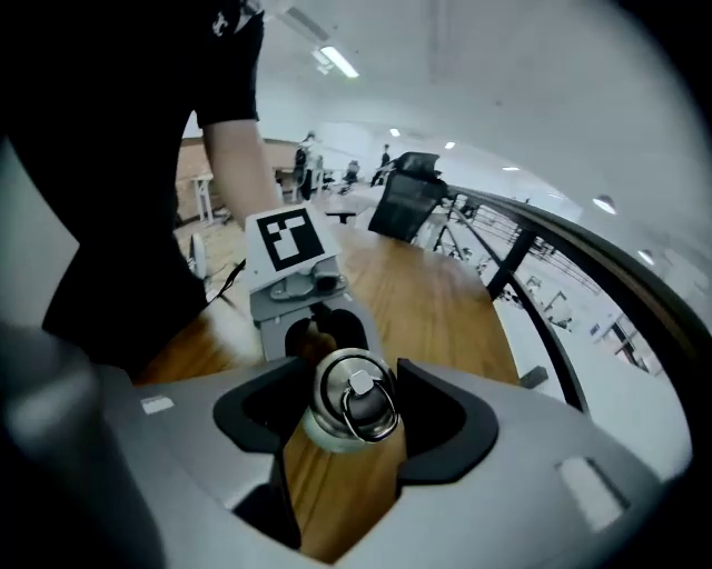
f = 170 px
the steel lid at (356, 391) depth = 7.7 centimeters
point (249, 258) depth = 11.9 centimeters
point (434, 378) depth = 6.5 centimeters
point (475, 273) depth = 52.0 centimeters
